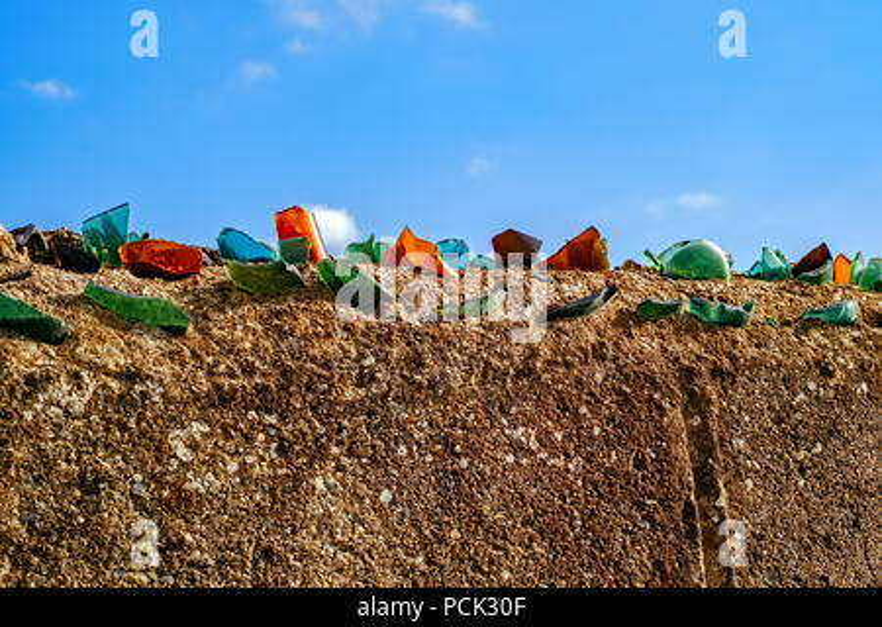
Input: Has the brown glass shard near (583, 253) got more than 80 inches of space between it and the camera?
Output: No
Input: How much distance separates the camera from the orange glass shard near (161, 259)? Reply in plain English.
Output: Depth: 36.1 inches.
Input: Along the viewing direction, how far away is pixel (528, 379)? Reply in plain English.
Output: Depth: 35.7 inches.
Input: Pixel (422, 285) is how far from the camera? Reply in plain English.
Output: Estimated at 36.8 inches.
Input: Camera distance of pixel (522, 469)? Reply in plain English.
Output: It's 34.6 inches away.
